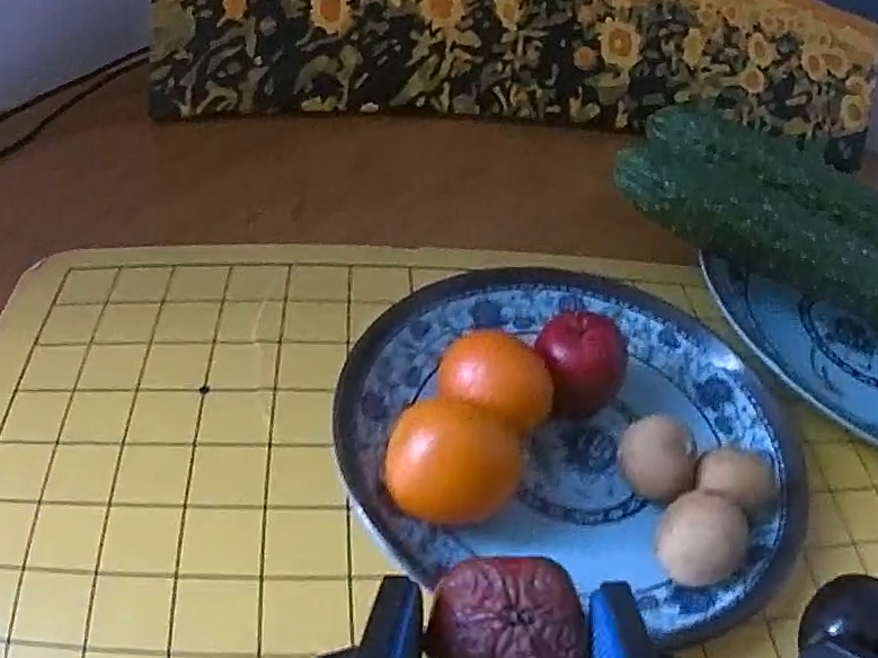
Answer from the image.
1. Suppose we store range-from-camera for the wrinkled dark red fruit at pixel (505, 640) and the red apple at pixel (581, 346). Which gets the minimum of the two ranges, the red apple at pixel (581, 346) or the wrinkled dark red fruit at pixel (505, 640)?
the wrinkled dark red fruit
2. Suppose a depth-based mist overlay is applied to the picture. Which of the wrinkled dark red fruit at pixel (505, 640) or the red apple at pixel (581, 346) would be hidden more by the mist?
the red apple
